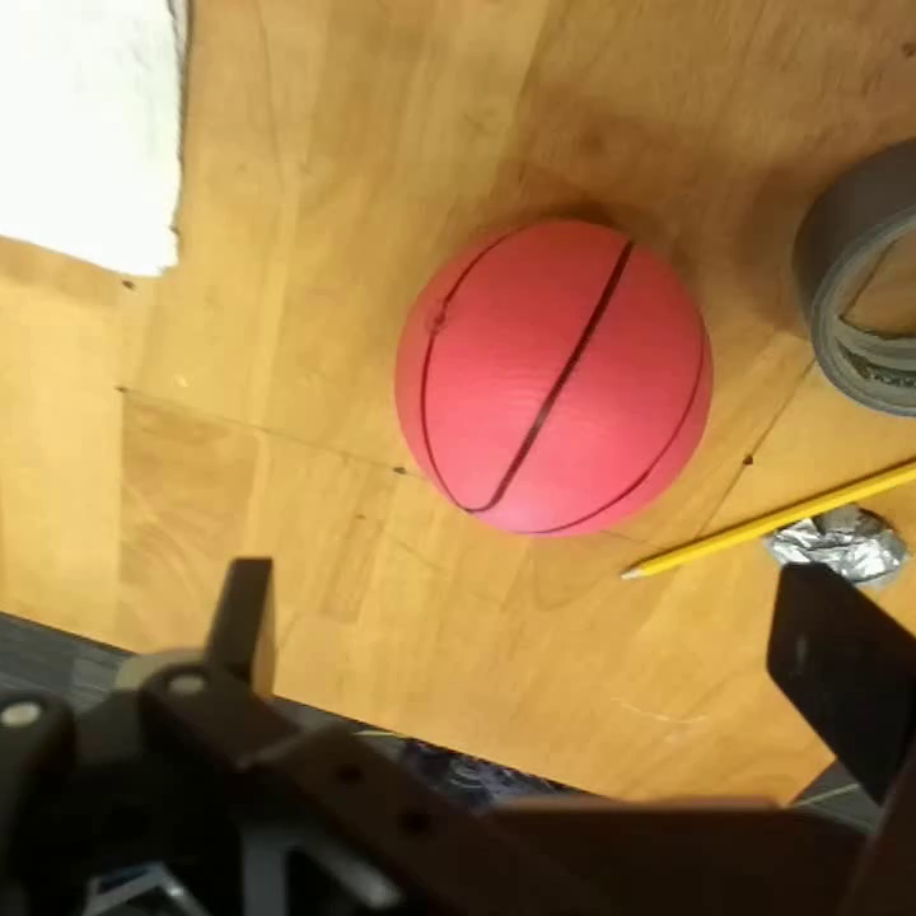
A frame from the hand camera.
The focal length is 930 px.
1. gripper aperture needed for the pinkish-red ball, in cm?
11.5 centimeters wide.
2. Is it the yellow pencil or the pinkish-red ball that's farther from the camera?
The yellow pencil is the farther one.
